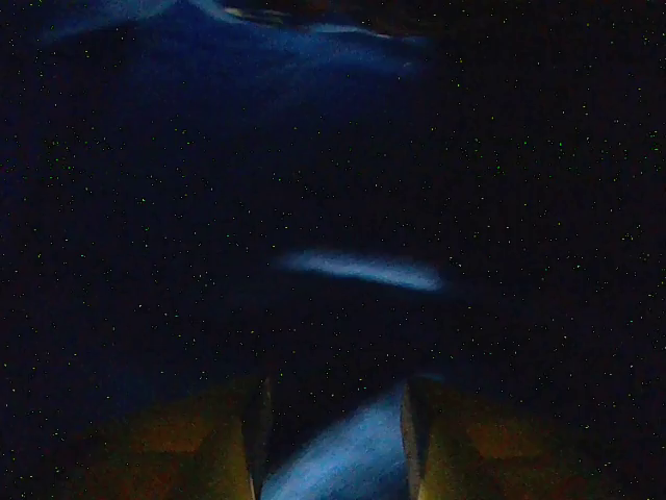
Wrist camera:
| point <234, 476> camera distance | 6.6 cm |
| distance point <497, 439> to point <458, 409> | 0.8 cm |
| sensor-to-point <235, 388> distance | 8.4 cm |
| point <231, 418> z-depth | 7.0 cm |
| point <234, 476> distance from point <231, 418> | 0.9 cm |
